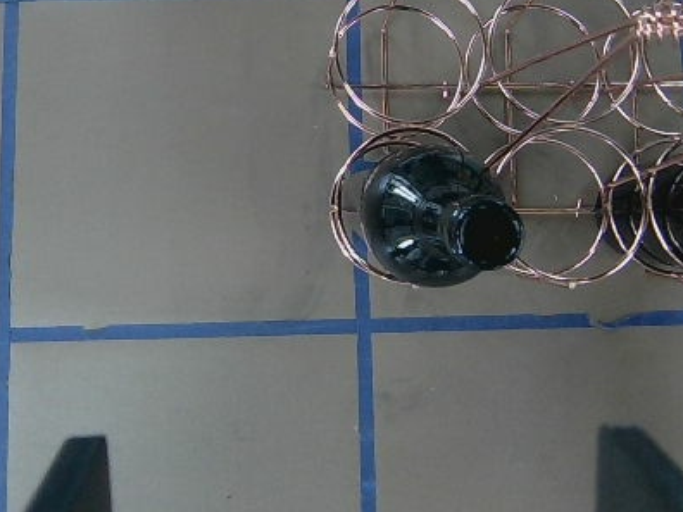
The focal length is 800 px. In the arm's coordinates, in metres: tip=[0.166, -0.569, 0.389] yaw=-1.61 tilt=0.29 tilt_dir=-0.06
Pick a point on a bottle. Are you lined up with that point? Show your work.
Bottle: pixel (440, 223)
Spot straight below the gripper: (306, 342)
Offset right in the image ~ 0.052 m
Offset up in the image ~ 0.058 m
Image right, in the arm's axes = (cos(yaw), sin(yaw)) = (cos(-1.61), sin(-1.61)) = (-0.039, -0.999)
Image up, in the arm's axes = (-sin(yaw), cos(yaw)) = (0.999, -0.039)
Move = offset right * image right + offset up * image up = 0.052 * (-0.039, -0.999) + 0.058 * (0.999, -0.039) = (0.056, -0.054) m
Goal = tip + move = (0.166, -0.569) + (0.056, -0.054) = (0.222, -0.623) m
Length of the move = sqrt(0.056**2 + (-0.054)**2) = 0.078 m
Lined up (within 0.02 m)? 0.078 >= 0.02, so no
